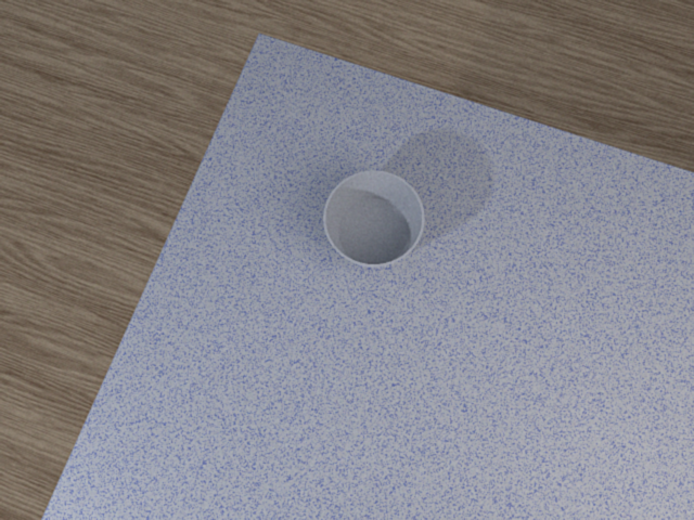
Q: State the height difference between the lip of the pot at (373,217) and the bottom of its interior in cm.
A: Around 6 centimetres.
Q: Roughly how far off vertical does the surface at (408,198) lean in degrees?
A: Around 13 degrees.
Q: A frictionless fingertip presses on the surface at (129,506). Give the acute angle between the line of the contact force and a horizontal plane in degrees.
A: Around 90 degrees.
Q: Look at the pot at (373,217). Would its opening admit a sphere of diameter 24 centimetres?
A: No.
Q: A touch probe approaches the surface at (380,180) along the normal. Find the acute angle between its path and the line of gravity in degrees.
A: Around 77 degrees.
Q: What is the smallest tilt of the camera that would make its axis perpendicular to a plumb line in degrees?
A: Around 75 degrees.
